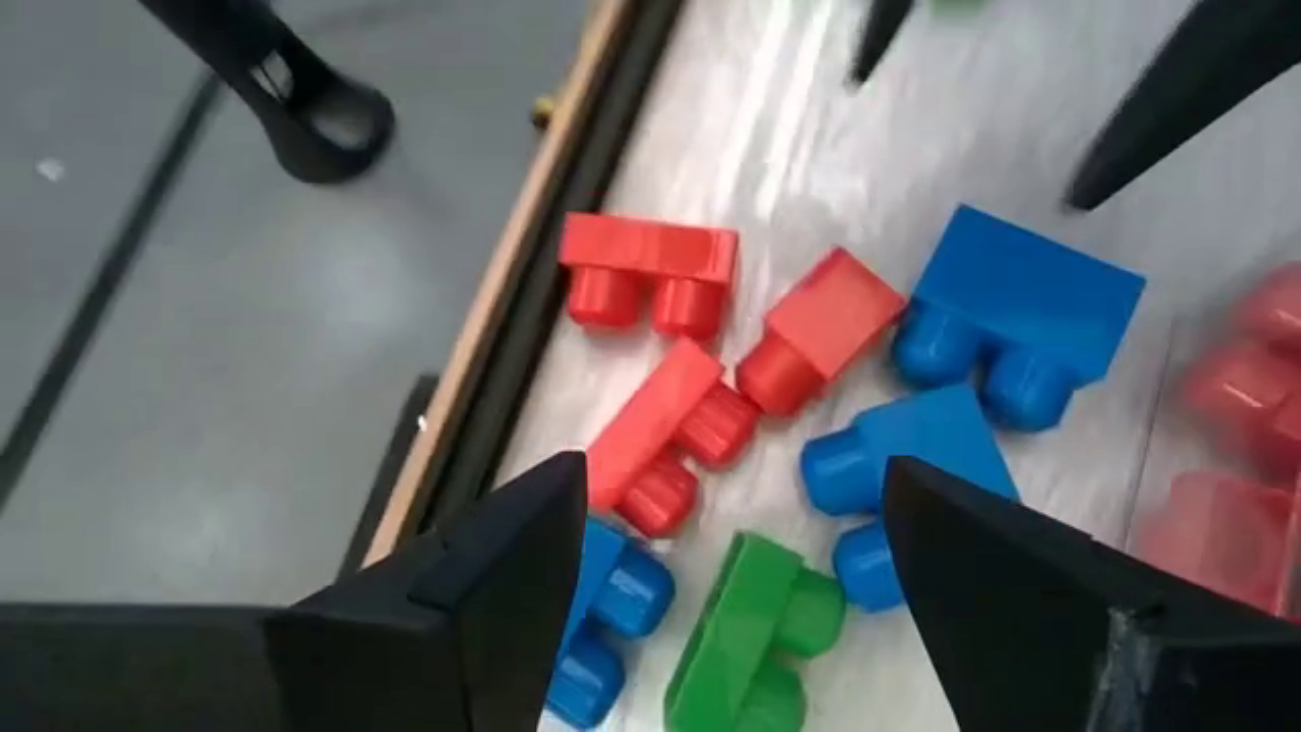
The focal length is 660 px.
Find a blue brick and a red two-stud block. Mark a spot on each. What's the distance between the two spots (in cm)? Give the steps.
Blue brick: at (1019, 306), depth ≈ 21.8 cm
Red two-stud block: at (684, 415), depth ≈ 22.3 cm
Gap in the image plane ≈ 11.8 cm
Depth gap = 22.3 - 21.8 = 0.5 cm
Straight-line distance = √(gap in the image plane² + depth gap²) = √(11.8² + 0.5²) = 11.8 cm
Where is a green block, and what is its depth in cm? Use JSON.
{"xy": [775, 608], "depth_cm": 20.0}
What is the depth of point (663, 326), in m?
0.238
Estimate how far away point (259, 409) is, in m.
1.219
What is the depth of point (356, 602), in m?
0.061
